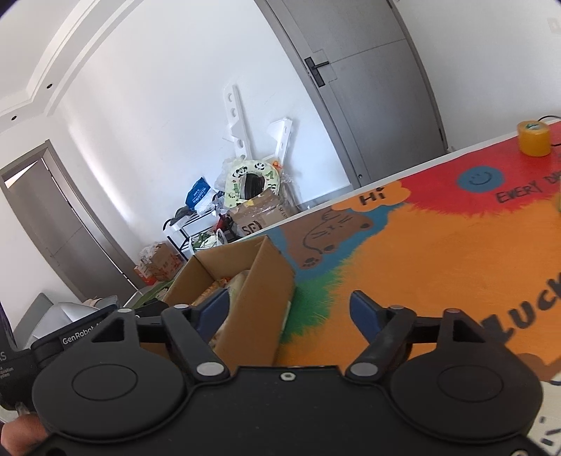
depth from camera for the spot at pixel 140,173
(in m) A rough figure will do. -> 2.1 meters
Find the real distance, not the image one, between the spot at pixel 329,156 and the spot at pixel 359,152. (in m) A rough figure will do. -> 0.2 meters
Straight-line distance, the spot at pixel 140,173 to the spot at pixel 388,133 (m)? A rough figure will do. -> 2.1 meters
